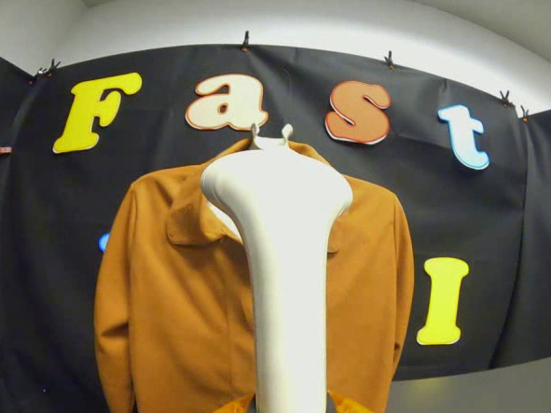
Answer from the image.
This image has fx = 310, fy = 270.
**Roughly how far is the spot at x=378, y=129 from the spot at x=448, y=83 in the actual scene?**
about 0.45 m

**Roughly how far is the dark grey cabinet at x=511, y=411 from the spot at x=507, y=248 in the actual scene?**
about 0.74 m

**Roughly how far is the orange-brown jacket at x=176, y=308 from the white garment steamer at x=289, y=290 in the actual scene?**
about 0.29 m

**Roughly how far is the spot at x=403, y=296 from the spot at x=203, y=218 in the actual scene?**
about 0.28 m

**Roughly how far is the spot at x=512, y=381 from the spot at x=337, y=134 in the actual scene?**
about 0.83 m

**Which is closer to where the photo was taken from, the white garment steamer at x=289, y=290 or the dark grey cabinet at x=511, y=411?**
the white garment steamer

